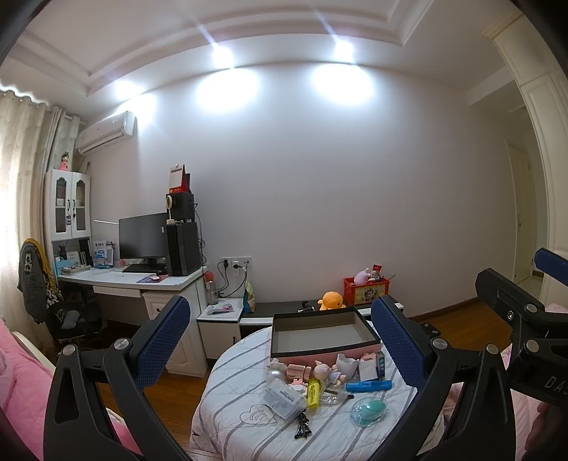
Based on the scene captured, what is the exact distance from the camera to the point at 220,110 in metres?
1.659

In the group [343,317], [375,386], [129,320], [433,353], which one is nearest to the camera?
[433,353]

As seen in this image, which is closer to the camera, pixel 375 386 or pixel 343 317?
pixel 375 386

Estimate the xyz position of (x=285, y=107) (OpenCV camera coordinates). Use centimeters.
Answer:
(5.8, -107.5, 164.7)

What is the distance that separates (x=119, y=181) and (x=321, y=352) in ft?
7.365

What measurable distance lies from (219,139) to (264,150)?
15.85 inches

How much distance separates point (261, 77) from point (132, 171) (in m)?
1.495

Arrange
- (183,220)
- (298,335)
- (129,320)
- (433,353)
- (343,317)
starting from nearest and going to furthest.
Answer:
(433,353)
(298,335)
(343,317)
(183,220)
(129,320)

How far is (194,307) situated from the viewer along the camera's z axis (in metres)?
1.361

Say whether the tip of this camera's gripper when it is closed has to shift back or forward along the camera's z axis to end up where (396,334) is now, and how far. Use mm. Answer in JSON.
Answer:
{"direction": "back", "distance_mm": 52}

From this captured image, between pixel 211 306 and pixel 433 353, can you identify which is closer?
pixel 433 353

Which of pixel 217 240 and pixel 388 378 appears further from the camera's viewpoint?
pixel 217 240

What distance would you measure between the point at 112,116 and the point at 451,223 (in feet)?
11.763

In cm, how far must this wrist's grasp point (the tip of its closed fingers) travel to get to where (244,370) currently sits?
46.2

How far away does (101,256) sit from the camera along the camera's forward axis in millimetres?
1688

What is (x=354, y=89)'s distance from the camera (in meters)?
1.622

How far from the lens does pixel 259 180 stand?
1.684 metres

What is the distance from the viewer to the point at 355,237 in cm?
169.6

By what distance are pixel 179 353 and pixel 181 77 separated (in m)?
2.419

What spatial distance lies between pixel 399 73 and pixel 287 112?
4.535 ft

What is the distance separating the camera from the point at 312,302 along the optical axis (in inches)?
64.24

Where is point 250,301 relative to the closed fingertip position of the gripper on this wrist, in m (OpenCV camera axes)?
(-0.206, 0.472, 1.438)

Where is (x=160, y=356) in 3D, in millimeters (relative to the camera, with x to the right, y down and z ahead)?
(-51, 54, 74)

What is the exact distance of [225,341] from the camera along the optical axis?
1.352 metres

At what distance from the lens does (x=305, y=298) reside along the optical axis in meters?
1.726

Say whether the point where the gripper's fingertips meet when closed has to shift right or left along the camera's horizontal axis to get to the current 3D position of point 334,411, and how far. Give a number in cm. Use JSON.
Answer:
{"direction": "right", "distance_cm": 10.7}

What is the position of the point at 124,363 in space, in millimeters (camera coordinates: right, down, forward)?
(-54, 46, 53)
